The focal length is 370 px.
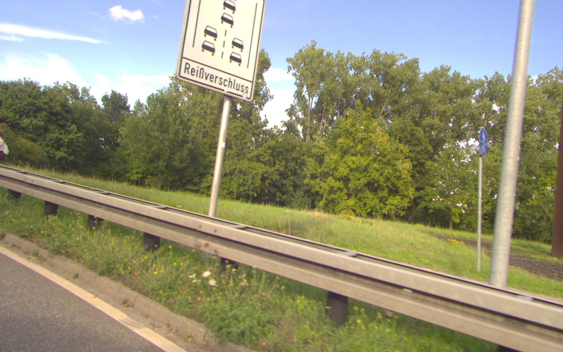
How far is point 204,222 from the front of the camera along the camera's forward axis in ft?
30.0

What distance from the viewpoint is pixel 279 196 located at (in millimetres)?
49836

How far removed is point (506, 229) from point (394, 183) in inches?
1659

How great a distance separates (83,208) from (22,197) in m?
3.19

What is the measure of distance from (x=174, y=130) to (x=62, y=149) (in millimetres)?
11994

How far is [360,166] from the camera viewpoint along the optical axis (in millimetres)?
41680

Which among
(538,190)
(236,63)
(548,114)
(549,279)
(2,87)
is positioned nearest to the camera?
(236,63)

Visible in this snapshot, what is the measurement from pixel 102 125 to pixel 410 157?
43320 millimetres

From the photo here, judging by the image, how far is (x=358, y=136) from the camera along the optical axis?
42673mm

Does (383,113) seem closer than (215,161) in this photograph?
No

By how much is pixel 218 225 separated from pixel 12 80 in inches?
1659

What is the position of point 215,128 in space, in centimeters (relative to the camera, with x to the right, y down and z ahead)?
(-1116, -776, 6308)

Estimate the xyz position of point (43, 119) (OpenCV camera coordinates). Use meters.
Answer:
(-24.58, -5.62, 39.14)

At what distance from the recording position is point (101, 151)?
52.6 metres

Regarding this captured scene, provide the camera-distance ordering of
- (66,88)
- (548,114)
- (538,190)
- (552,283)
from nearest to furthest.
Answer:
1. (552,283)
2. (538,190)
3. (66,88)
4. (548,114)

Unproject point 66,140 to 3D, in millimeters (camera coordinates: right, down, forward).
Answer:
(-22620, -3655, 39942)

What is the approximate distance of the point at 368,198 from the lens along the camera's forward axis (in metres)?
43.8

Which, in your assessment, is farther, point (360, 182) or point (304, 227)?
point (360, 182)

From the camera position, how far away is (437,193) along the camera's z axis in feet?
153

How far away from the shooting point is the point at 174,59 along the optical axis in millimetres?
5041

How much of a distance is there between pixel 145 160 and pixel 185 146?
650cm

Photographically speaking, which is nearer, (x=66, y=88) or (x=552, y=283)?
(x=552, y=283)

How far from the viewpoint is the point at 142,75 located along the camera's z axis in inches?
198
